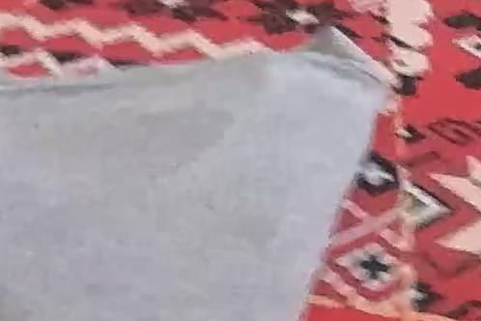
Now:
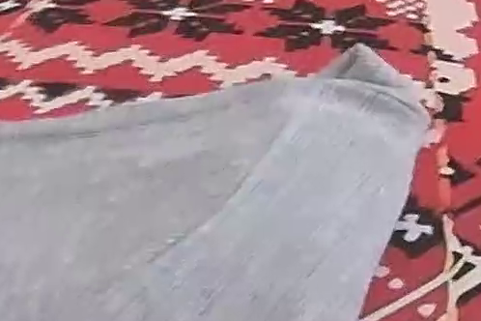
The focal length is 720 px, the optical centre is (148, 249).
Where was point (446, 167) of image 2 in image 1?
[402, 130]
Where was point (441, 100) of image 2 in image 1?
[398, 78]
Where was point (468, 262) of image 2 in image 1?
[420, 201]
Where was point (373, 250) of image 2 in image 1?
[340, 188]
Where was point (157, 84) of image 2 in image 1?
[155, 55]
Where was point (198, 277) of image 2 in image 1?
[204, 194]
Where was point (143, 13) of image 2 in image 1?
out of view
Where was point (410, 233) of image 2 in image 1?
[371, 177]
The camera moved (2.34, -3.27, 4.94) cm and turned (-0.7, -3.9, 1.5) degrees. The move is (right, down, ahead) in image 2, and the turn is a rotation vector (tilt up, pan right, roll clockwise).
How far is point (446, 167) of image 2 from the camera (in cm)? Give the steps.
Match in image 1: (402, 130)
Lens distortion: too large to triangulate
Estimated depth ≈ 27.7 cm
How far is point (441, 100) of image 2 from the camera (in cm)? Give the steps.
Match in image 1: (398, 78)
Lens distortion: too large to triangulate
Estimated depth ≈ 31.1 cm
